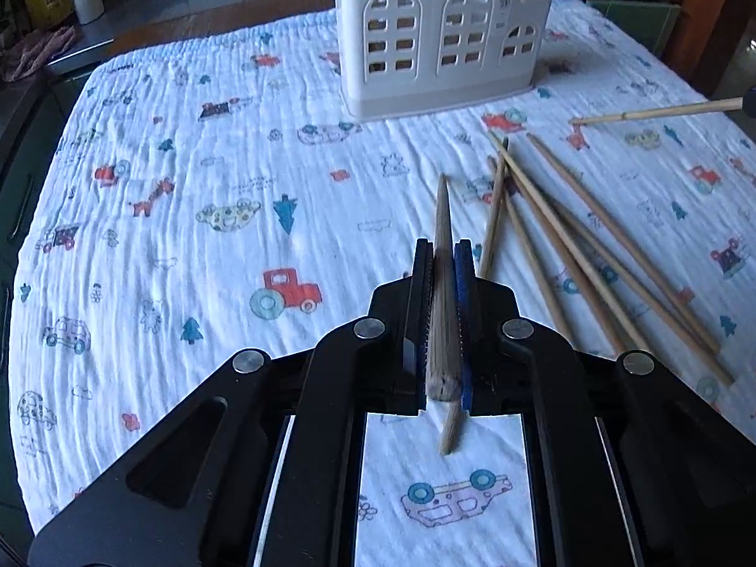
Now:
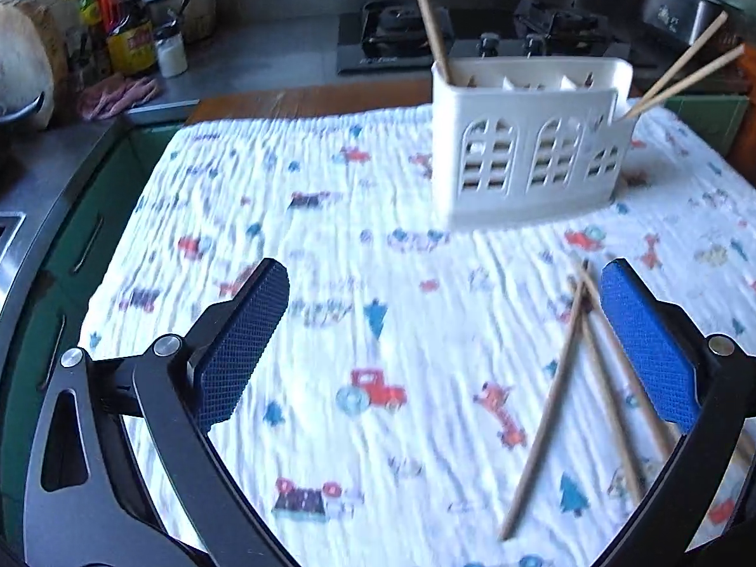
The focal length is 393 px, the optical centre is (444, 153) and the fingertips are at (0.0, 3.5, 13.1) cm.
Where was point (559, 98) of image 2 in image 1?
out of view
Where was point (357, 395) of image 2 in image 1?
[270, 298]
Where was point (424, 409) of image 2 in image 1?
[341, 305]
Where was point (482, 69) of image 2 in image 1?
out of view
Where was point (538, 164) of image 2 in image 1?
[447, 42]
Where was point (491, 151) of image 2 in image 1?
[395, 28]
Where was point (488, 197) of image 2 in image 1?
[397, 79]
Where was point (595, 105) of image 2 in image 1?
out of view
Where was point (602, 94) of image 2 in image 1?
out of view
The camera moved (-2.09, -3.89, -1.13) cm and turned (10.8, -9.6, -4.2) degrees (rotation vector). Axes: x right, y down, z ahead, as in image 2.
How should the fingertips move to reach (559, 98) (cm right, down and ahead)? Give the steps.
Match in image 1: out of view, so can't triangulate
Depth by eye ≈ 29.3 cm
Right of the camera ≈ 8.9 cm
Down from the camera ≈ -4.3 cm
From the fingertips = (right, down, depth) − fingertips = (8.9, -4.3, 29.3) − (0.0, 3.5, 13.1) = (8.9, -7.8, 16.2) cm
Between the fingers? no
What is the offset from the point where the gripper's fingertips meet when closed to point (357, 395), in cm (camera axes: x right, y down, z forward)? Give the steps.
Match in image 1: (270, 298)
Lens distortion: too large to triangulate
Depth by eye ≈ 21.9 cm
Right of the camera ≈ -5.8 cm
Down from the camera ≈ 16.0 cm
From the fingertips = (right, down, depth) − fingertips = (-5.8, 16.0, 21.9) − (0.0, 3.5, 13.1) = (-5.8, 12.5, 8.8) cm
Between the fingers? no
